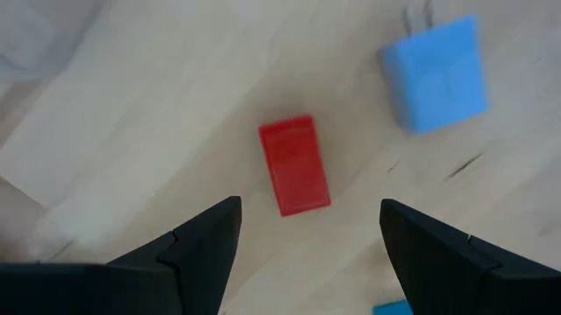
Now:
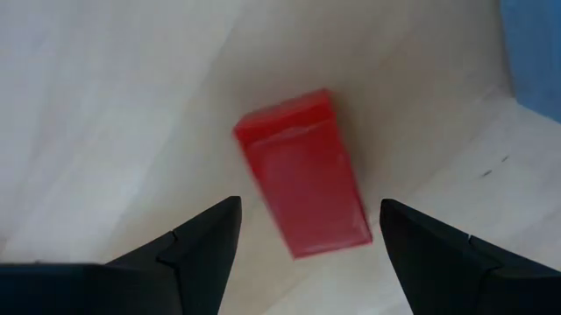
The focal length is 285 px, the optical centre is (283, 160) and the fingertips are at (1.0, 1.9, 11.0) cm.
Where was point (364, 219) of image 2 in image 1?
[326, 190]
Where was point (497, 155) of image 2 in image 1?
[393, 160]
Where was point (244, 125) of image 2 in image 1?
[265, 125]
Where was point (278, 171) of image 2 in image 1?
[280, 154]
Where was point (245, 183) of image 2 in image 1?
[254, 167]
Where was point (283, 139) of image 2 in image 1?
[287, 134]
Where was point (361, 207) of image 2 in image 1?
[325, 182]
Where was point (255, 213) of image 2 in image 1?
[256, 191]
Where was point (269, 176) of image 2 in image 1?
[275, 157]
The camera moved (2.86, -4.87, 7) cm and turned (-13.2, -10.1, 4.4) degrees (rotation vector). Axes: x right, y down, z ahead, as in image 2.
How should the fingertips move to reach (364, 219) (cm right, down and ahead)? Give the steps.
In image 1: (326, 190)
Lens distortion: small
Corrected for the turn = (326, 190) rotated by (13.2, 10.1, -4.4) degrees = (380, 118)
Disparity in y = 118 - 219 = -101 px
Pixels from centre = 118 - 160 = -42 px
Depth = (focal length × move down - pixels from centre × move ahead) / disparity = (285 × (-4.87) - (-42) × 7) / (-101) = (-1387.95 - (-294)) / (-101) = -1093.95 / (-101) = 10.8 cm
Right of the camera = (x - centre x) × depth / focal length = (364 - 283) × 10.8 / 285 = 3.1 cm
Down from the camera = (y - centre y) × depth / focal length = (219 - 160) × 10.8 / 285 = 2.2 cm
From the fingertips = (right, down, depth) - fingertips = (3.1, 2.2, 10.8) - (1.0, 1.9, 11.0) = (2.1, 0.3, -0.2) cm
Between the fingers? maybe
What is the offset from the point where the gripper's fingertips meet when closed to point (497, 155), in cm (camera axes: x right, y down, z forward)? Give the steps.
In image 1: (393, 160)
Lens distortion: small
Corrected for the turn = (393, 160) rotated by (13.2, 10.1, -4.4) degrees = (458, 78)
Disparity in y = 78 - 155 = -77 px
Pixels from centre = 78 - 160 = -82 px
Depth = (focal length × move down - pixels from centre × move ahead) / disparity = (285 × (-4.87) - (-82) × 7) / (-77) = (-1387.95 - (-574)) / (-77) = -813.95 / (-77) = 10.6 cm
Right of the camera = (x - centre x) × depth / focal length = (497 - 283) × 10.6 / 285 = 8.0 cm
Down from the camera = (y - centre y) × depth / focal length = (155 - 160) × 10.6 / 285 = -0.2 cm
From the fingertips = (right, down, depth) - fingertips = (8.0, -0.2, 10.6) - (1.0, 1.9, 11.0) = (7.0, -2.1, -0.4) cm
Between the fingers? no
